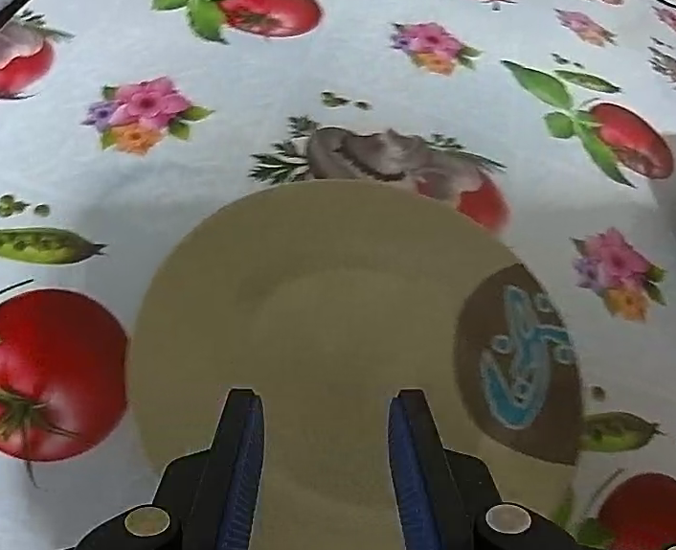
- Which one is more in the foreground, pixel 209,513 or pixel 524,79?
- Pixel 209,513
- How much further from the lens than pixel 400,477 is pixel 443,106?
- 20.7 cm
- is pixel 480,215 nearer to camera compared to pixel 176,433
Yes or no?
- No
- Calculate the distance from pixel 480,215 to pixel 524,79.
- 13.2 cm
- Range to pixel 562,472?
- 17.3 cm
